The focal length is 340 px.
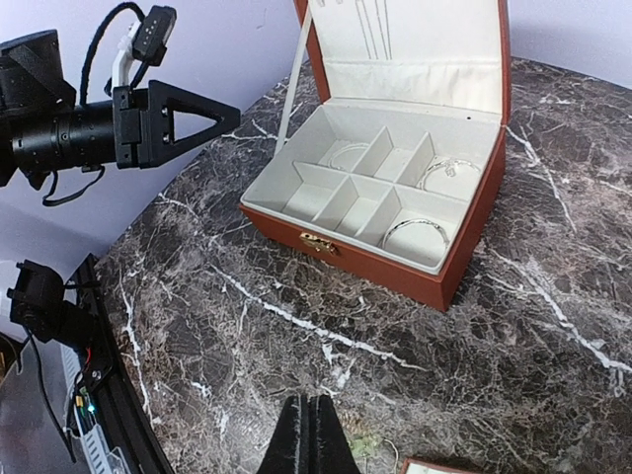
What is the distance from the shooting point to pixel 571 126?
0.299m

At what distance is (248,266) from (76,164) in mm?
217

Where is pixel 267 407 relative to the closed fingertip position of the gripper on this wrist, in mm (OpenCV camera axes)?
(-36, 100, 184)

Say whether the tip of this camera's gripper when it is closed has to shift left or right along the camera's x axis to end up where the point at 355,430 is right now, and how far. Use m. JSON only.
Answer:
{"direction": "right", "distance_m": 0.039}

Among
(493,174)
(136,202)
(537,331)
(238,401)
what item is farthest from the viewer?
(136,202)

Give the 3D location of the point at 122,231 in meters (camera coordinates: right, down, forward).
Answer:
(-0.375, -0.013, 0.623)

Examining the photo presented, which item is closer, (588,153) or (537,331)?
(537,331)

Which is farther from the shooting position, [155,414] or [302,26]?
[302,26]

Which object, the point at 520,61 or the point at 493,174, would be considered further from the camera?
the point at 520,61

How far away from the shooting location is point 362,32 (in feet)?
1.052

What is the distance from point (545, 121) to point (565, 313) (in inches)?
9.45

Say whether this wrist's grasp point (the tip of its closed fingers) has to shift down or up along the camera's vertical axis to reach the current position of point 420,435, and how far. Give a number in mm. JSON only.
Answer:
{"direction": "down", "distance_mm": 96}

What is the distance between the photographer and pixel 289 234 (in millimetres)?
332

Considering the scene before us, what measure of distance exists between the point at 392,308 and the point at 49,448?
21.03 inches

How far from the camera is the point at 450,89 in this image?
29.9cm

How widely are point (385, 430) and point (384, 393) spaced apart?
30 millimetres

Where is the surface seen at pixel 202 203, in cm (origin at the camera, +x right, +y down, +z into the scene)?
(-15.9, -5.2, 50.0)

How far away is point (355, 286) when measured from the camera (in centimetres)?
31.2

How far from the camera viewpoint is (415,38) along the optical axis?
287mm

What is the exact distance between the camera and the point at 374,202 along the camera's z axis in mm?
355

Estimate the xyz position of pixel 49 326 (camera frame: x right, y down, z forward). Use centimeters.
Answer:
(-33.3, 11.5, 34.2)

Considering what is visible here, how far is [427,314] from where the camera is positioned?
268mm

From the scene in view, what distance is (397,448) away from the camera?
21.4 centimetres

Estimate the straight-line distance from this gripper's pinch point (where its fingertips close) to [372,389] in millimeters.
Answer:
180

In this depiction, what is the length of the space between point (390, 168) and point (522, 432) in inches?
11.69

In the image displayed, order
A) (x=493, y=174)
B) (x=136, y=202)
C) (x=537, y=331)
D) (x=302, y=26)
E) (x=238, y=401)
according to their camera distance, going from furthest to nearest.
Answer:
(x=136, y=202) → (x=302, y=26) → (x=238, y=401) → (x=493, y=174) → (x=537, y=331)

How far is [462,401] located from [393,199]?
0.634 ft
